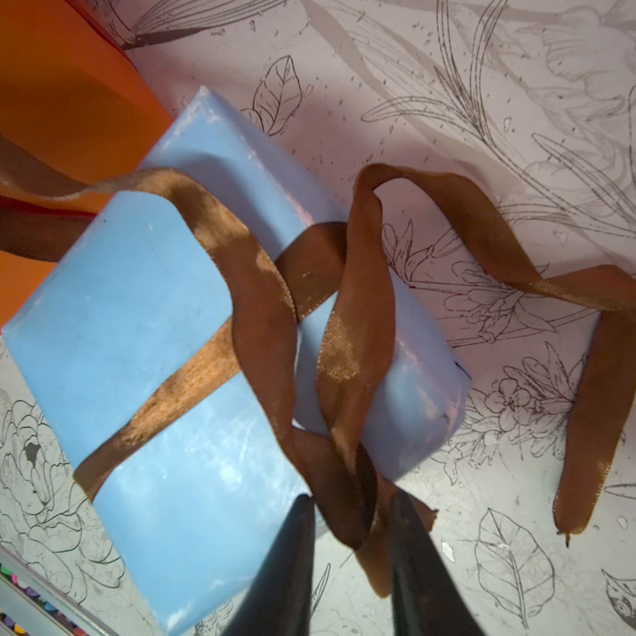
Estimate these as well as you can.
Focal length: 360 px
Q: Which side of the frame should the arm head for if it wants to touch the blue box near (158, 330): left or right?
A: left
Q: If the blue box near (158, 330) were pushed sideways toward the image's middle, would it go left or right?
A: right
